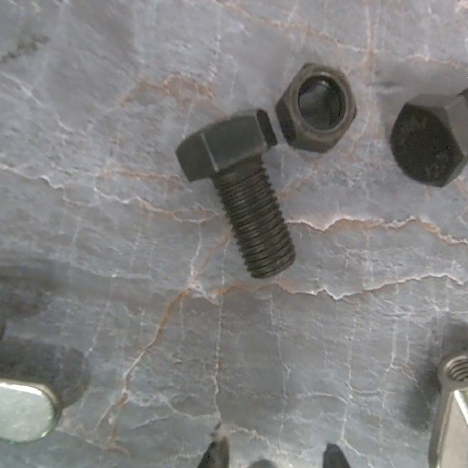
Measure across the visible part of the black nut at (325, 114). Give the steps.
Actual size ≈ 2.0 cm
Edges: (286, 89), (347, 129)
Size in pixels = sqrt((347 - 286)^2 + (129 - 89)^2) = 73 px
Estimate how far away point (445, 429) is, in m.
0.111
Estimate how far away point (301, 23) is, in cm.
11.1
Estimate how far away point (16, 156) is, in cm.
9.4
